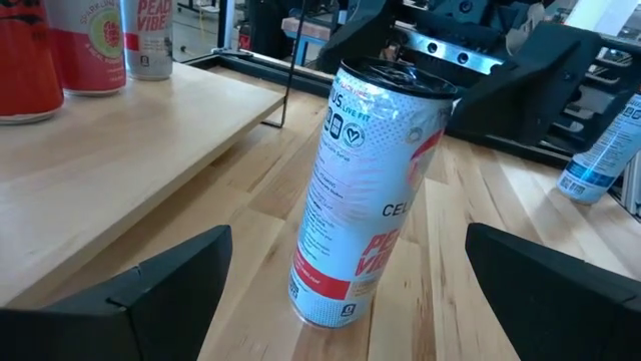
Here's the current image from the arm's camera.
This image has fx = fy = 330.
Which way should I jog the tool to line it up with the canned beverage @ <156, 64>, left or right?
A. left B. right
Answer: A. left
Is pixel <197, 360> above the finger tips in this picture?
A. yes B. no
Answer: B. no
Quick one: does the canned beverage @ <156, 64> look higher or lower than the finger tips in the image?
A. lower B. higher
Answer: B. higher
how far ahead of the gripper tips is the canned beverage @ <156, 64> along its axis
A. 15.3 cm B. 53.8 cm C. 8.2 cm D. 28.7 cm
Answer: D. 28.7 cm
